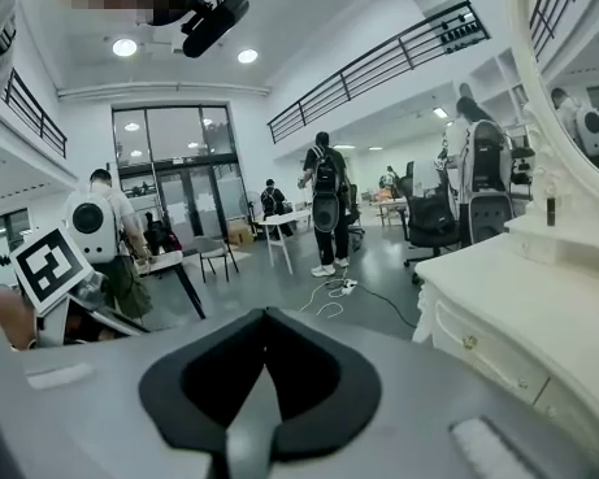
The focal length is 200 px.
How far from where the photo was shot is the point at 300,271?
8.676 feet

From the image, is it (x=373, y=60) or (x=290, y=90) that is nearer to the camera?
(x=373, y=60)

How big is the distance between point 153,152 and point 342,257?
4.97m

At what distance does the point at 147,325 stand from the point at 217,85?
5794 millimetres

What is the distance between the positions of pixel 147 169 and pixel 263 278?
405.4 centimetres

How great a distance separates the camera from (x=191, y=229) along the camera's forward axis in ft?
15.27

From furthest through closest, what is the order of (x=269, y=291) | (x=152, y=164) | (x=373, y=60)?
(x=152, y=164)
(x=373, y=60)
(x=269, y=291)

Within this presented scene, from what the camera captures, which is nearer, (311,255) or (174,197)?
(311,255)

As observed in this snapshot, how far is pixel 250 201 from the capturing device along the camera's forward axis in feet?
17.38

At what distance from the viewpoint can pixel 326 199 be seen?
7.294ft

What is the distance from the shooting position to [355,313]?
1.60 metres

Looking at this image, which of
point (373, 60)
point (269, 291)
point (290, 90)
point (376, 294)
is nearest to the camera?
point (376, 294)

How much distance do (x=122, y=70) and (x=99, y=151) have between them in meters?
2.12

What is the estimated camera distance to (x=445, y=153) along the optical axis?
1278mm

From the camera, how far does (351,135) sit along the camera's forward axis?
4728mm

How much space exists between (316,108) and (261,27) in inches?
94.41

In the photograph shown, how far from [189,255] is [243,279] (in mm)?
2765

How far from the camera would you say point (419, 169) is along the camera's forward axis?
6.076 feet

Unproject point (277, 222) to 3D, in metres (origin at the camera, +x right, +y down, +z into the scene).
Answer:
(-0.272, -0.208, 2.457)

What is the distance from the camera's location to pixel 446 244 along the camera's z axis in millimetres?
1558

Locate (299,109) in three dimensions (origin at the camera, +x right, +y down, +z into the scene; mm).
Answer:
(99, -3427, 4626)

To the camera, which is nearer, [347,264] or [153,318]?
[153,318]

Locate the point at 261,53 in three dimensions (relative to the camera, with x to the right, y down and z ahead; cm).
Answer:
(-80.5, -483.4, 379.8)
